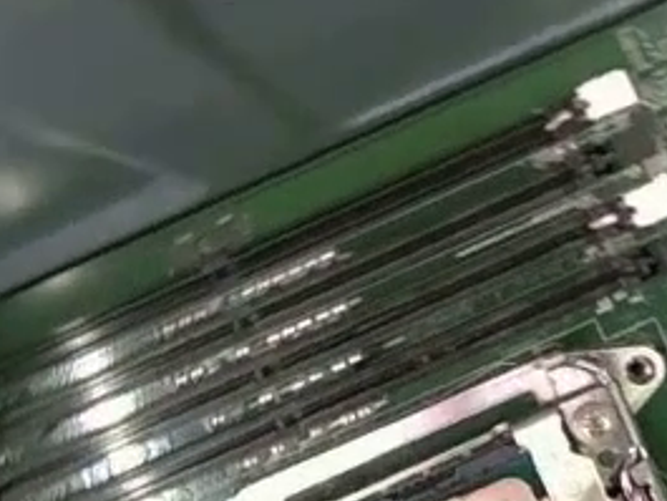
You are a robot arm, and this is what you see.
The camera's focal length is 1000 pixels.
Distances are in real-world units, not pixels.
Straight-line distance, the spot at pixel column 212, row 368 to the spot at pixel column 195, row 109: 3 inches.
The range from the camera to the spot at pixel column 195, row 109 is 5 inches.
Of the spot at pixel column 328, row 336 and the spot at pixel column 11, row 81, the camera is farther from the spot at pixel column 328, row 336.
